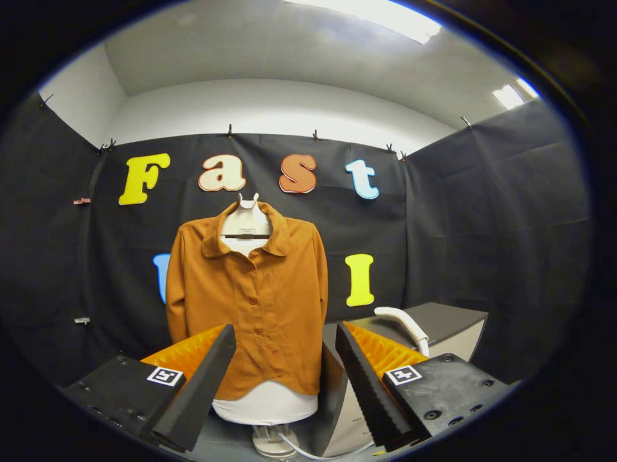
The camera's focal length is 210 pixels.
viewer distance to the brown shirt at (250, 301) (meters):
0.479
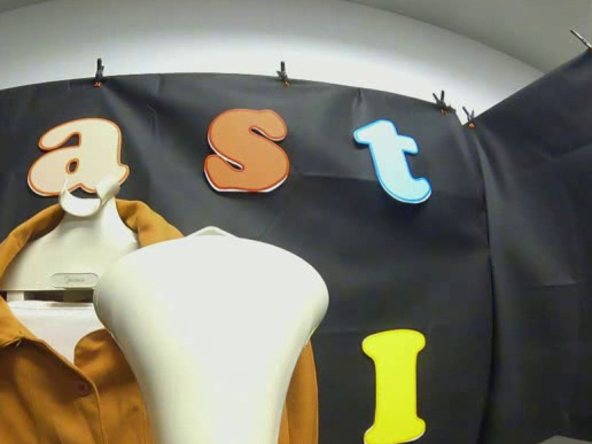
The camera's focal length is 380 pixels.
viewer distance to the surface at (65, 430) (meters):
0.215
